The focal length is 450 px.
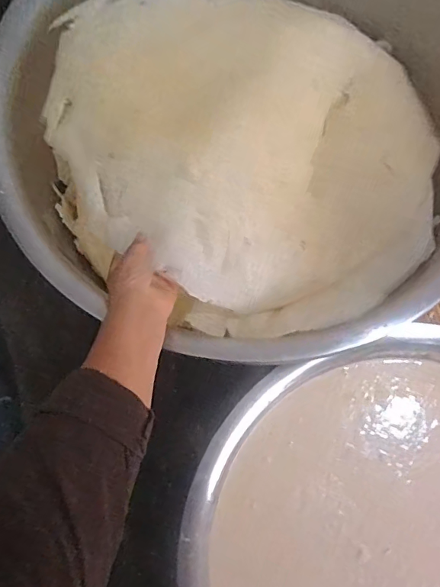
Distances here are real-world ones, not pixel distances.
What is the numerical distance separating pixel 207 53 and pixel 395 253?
36.8cm

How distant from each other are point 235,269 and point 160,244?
0.304 feet

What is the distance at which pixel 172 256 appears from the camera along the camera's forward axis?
1.693 ft

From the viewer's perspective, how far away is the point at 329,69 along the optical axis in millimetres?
710

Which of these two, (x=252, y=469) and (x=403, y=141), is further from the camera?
(x=403, y=141)

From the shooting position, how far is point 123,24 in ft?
2.068

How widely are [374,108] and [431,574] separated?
646mm

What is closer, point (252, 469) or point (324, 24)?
point (252, 469)

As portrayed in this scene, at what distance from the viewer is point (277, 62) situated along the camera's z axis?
26.61 inches

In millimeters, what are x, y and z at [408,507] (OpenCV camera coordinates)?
(238, 271, 537)

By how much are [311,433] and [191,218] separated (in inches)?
12.10

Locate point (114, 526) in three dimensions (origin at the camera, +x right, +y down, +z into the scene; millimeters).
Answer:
(-72, 160, 297)

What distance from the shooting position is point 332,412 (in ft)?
1.877

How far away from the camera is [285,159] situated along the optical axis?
639 mm

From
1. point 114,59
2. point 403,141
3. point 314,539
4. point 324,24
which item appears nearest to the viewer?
point 314,539

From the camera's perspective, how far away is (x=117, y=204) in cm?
54.6

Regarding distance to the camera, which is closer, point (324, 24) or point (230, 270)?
point (230, 270)

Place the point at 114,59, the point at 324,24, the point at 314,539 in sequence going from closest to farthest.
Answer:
the point at 314,539 < the point at 114,59 < the point at 324,24

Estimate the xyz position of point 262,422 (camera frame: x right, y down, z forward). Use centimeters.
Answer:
(5.6, 16.9, 57.5)

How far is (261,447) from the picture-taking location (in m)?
0.567

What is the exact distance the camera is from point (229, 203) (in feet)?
1.871

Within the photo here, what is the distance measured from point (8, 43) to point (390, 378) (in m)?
0.658

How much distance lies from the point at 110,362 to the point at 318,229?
1.246 feet
